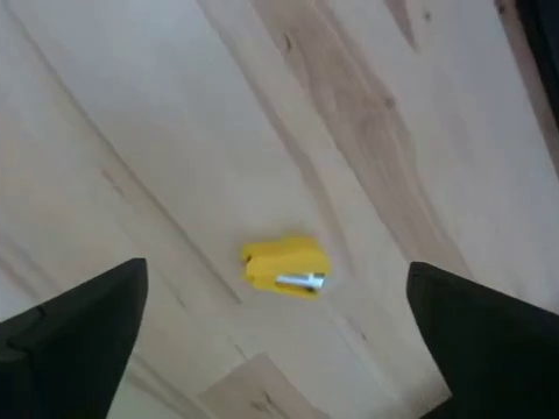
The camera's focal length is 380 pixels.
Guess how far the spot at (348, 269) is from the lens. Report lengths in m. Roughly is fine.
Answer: 0.19 meters
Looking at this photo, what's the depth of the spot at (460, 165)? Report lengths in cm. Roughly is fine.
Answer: 18 centimeters
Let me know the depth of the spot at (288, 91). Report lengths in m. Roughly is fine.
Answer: 0.15 meters
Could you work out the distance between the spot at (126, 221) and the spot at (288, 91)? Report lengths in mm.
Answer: 86 millimeters
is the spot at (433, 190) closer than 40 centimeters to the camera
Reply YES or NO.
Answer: YES
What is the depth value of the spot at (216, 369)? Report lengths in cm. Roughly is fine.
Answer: 19 centimeters
